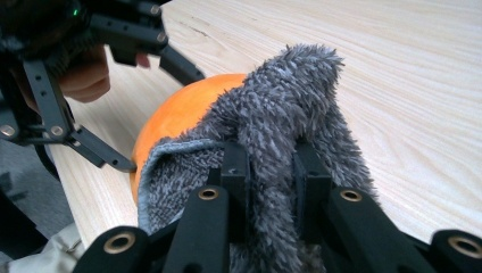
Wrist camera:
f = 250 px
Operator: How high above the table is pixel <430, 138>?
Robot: 0.0 inches.
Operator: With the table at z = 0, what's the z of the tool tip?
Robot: 3.5 inches.
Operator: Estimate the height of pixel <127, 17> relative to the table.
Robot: 4.7 inches.
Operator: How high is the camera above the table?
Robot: 7.2 inches.
